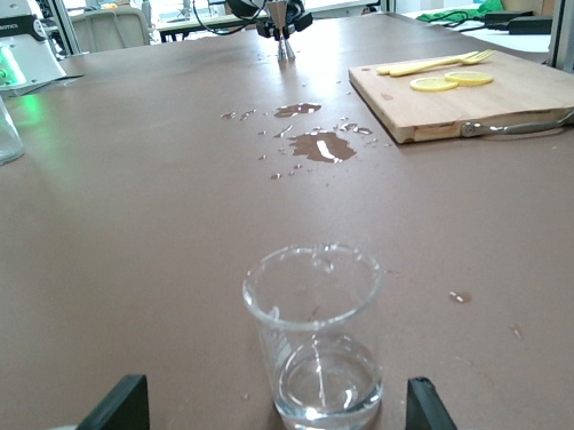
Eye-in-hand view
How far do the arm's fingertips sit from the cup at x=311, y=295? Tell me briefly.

The distance from the fingertips to the cup at x=311, y=295 is 0.080 m.

